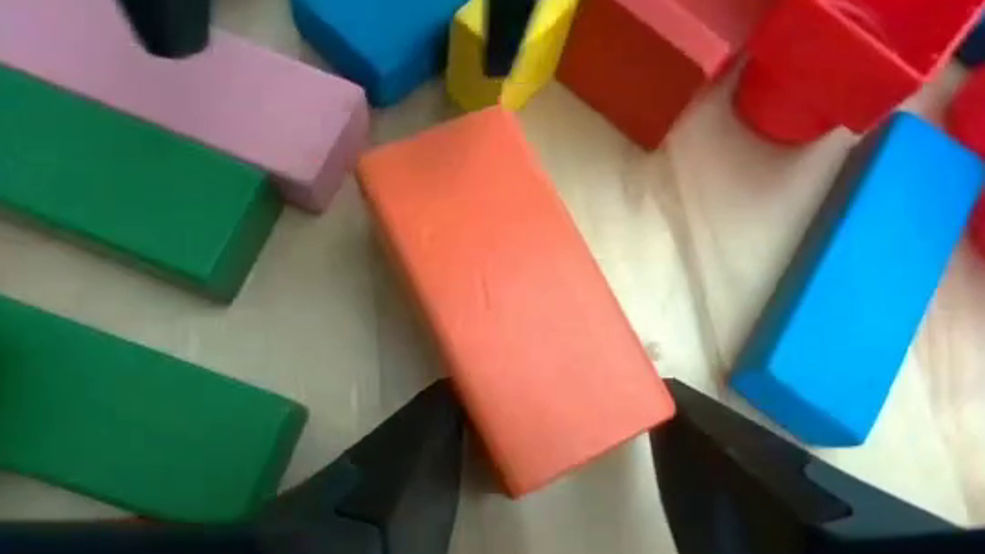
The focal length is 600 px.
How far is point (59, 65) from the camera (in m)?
0.111
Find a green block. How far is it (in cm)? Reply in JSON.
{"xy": [22, 145], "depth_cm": 10.6}
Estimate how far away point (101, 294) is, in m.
0.114
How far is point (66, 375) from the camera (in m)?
0.097
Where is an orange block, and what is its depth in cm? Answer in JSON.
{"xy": [560, 387], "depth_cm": 9.0}
